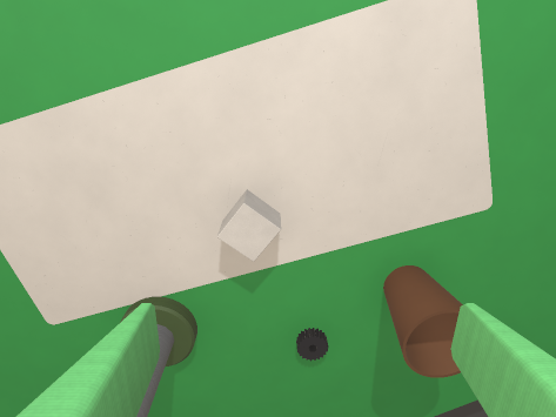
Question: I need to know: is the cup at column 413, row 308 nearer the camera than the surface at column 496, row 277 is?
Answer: yes

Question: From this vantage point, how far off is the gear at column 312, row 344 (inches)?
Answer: 17.0in

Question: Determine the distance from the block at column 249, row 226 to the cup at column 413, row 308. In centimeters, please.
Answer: 17.3cm

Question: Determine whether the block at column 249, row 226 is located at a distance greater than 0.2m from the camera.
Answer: yes

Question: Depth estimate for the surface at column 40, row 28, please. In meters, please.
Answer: 0.325m

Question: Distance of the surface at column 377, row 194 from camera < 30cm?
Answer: no

